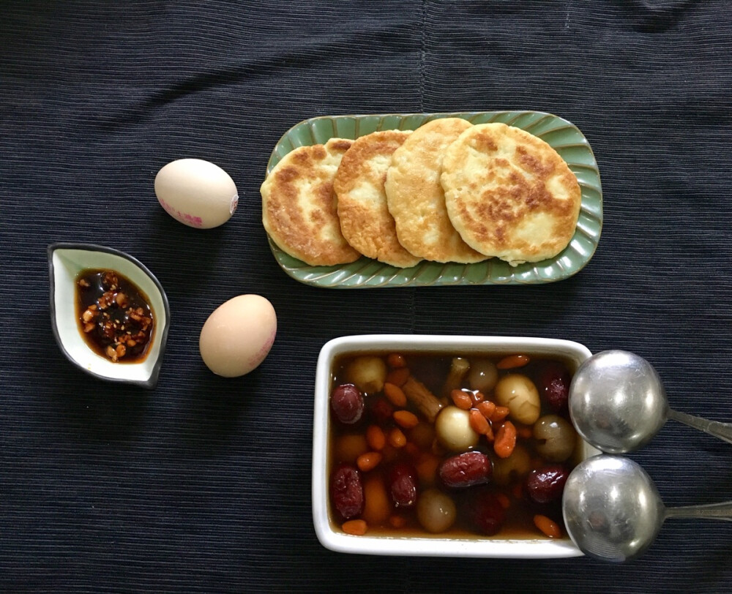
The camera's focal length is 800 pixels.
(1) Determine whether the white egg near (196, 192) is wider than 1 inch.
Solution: Yes
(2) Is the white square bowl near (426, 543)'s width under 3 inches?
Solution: No
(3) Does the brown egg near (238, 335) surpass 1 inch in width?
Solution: Yes
